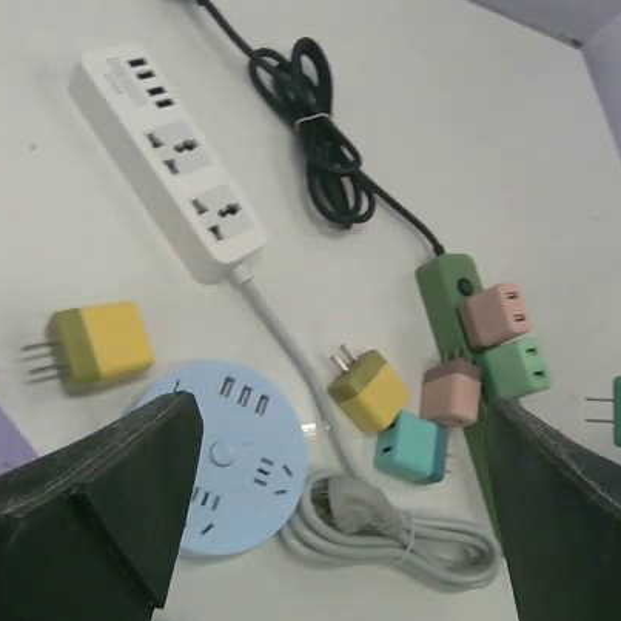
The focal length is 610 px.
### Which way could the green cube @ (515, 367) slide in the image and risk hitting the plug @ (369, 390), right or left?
Left

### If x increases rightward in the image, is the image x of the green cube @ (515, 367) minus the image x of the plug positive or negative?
Positive

